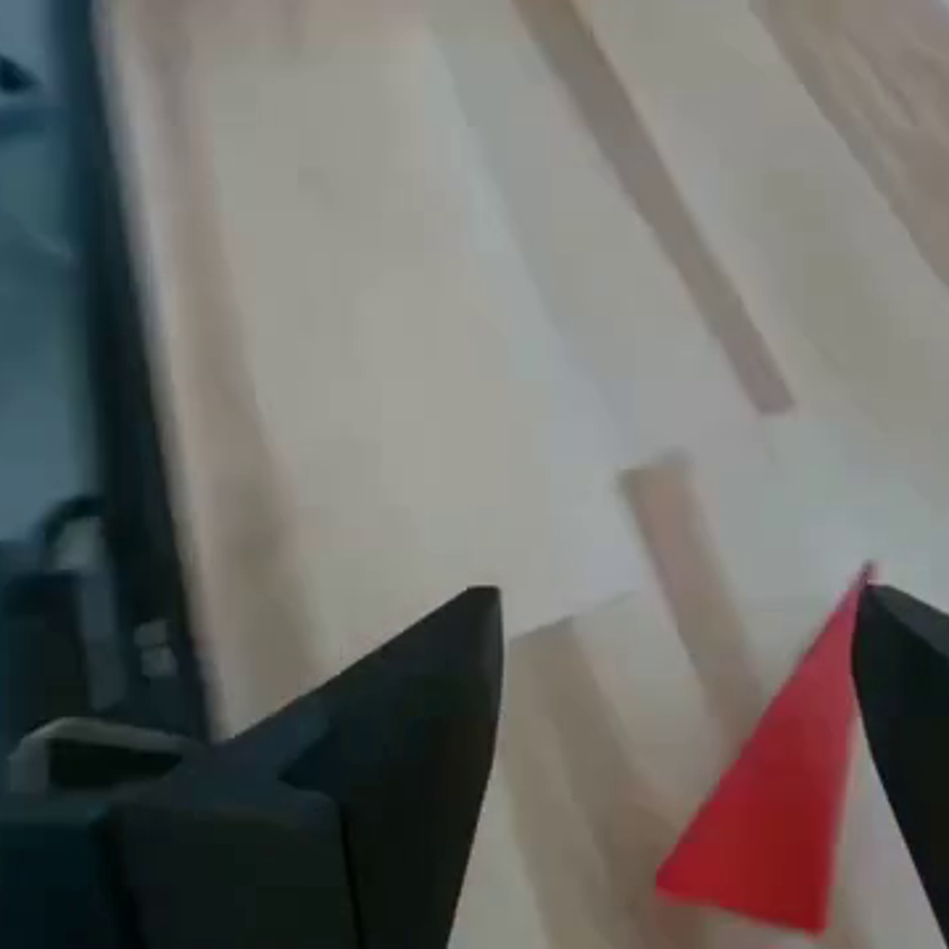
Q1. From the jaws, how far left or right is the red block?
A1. Taken left-right from the claw, the red block is located 0.016 metres to the right.

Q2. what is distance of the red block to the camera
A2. In camera coordinates, the red block has a depth of 0.156 metres.

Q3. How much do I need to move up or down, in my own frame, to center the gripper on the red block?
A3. On the wrist cam picture, the red block is away from where the fingers aim, vertically, by 0.065 metres down.

